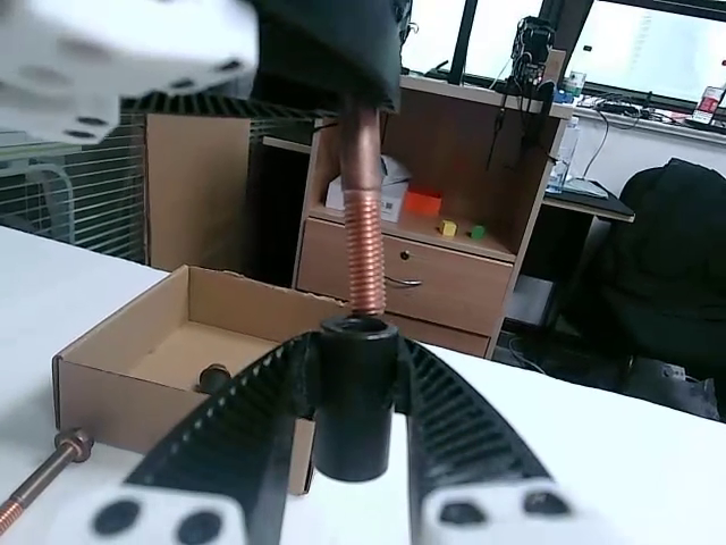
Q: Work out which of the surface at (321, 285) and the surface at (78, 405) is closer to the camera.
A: the surface at (78, 405)
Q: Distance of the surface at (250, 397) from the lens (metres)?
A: 0.103 m
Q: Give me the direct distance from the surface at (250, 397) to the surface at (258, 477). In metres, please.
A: 0.023 m
